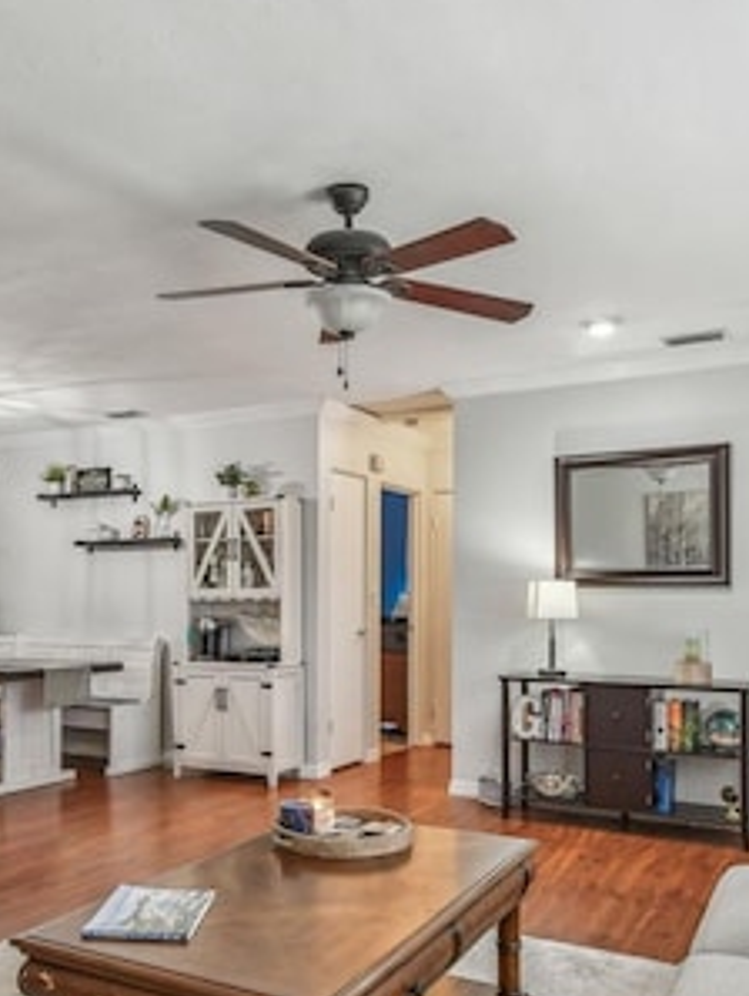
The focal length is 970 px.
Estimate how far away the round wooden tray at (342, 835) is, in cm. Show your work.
Opposite edges: (271, 835), (412, 835)
Actual size: about 36.7 cm
Size in the image = 412 - 271 = 141 px
Depth = focal length * actual size / size in the image = 970 * 36.7 / 141 = 252.5 cm
